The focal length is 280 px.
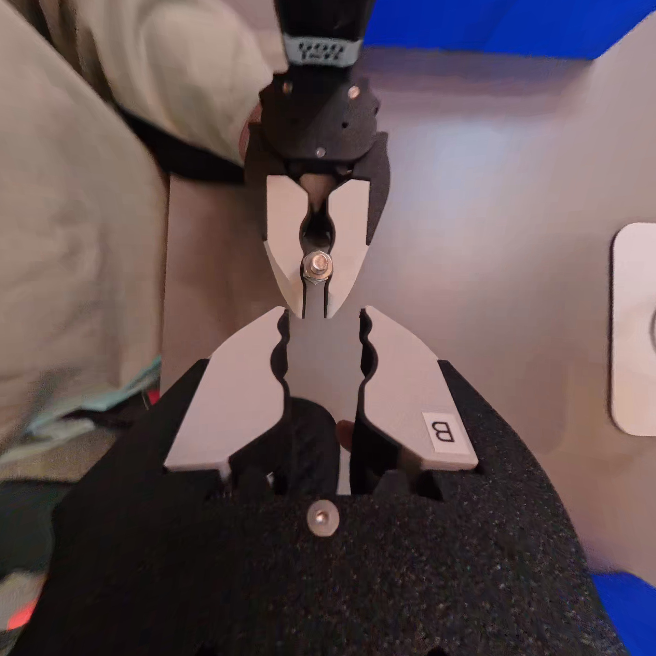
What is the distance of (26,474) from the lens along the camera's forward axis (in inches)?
35.45

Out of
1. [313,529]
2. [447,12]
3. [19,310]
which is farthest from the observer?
[447,12]

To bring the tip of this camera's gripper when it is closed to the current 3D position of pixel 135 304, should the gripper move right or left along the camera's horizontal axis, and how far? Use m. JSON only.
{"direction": "left", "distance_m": 0.180}

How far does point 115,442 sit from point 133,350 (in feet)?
0.806

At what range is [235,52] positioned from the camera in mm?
210

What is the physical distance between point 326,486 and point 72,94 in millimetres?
356

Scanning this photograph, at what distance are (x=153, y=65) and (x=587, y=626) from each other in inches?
13.73

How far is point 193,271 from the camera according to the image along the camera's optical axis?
0.893ft

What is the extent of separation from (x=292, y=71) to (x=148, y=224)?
0.183 m

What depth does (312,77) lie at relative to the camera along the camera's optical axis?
6.58 inches

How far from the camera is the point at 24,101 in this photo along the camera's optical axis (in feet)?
0.528

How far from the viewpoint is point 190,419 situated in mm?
72

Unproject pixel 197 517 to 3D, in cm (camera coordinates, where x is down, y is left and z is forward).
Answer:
(3.4, 2.4, 5.0)

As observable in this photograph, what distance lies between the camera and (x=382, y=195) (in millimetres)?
180

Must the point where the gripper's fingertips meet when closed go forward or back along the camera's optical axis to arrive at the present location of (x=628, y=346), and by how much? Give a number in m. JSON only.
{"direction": "forward", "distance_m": 0.149}

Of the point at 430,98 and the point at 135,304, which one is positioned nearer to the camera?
the point at 135,304

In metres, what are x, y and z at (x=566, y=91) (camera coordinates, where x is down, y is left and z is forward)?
(-0.259, -0.262, 0.301)

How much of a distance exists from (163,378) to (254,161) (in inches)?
8.41

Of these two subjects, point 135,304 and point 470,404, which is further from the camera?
point 135,304

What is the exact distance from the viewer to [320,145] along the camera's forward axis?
171 mm

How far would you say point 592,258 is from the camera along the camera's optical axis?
0.297 metres

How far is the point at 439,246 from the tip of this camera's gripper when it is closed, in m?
0.201

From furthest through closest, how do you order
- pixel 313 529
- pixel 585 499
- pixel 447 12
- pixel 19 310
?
pixel 585 499, pixel 447 12, pixel 19 310, pixel 313 529

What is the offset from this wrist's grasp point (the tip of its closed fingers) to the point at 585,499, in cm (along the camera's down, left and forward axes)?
(19.0, -27.5, 14.7)

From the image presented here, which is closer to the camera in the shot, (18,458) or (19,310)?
(19,310)

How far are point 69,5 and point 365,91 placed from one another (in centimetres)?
23.9

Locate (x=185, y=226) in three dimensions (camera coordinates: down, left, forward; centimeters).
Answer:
(-10.1, 14.1, 27.3)
